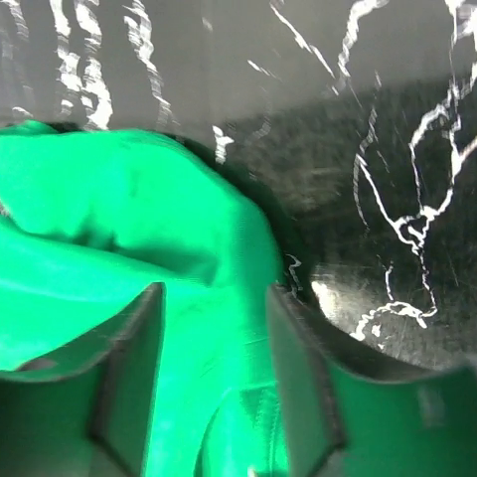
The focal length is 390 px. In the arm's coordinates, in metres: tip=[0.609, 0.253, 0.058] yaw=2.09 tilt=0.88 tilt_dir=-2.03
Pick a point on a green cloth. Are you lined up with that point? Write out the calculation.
Green cloth: at (117, 213)
Where the gripper would land if it went straight down: (244, 280)
Offset right in the picture ~ -0.076 m
Offset up in the picture ~ 0.025 m
Picture right, in the arm's axes = (cos(yaw), sin(yaw)) = (cos(2.09), sin(2.09)) = (-0.496, 0.868)
Picture up, in the arm's axes = (-sin(yaw), cos(yaw)) = (-0.868, -0.496)
Move = offset right * picture right + offset up * picture up = -0.076 * (-0.496, 0.868) + 0.025 * (-0.868, -0.496) = (0.016, -0.078) m
New position = tip + move = (0.609, 0.253) + (0.016, -0.078) = (0.625, 0.175) m
Distance to move = sqrt(0.016**2 + (-0.078)**2) = 0.080 m
Lined up (within 0.02 m)? 0.080 >= 0.02, so no
